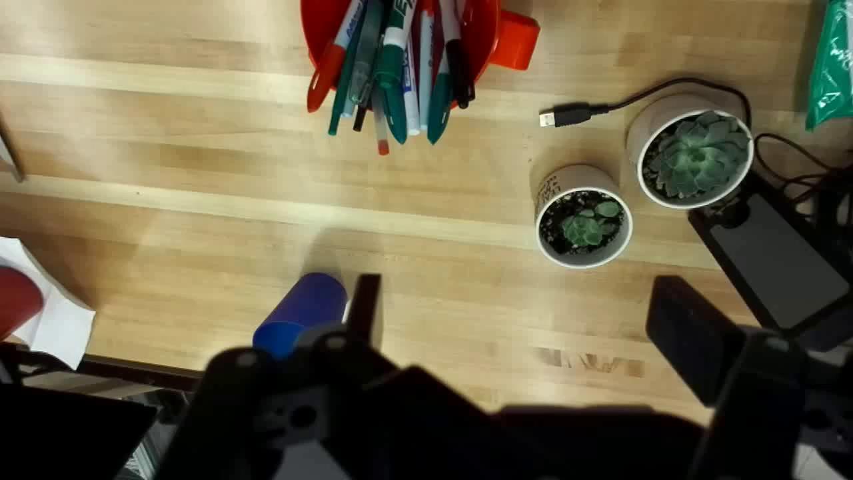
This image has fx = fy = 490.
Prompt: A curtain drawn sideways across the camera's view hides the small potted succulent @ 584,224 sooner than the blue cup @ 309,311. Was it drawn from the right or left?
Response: right

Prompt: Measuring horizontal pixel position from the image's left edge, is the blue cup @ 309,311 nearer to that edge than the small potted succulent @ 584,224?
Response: yes

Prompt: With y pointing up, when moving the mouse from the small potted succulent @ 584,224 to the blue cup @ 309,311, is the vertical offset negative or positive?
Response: negative

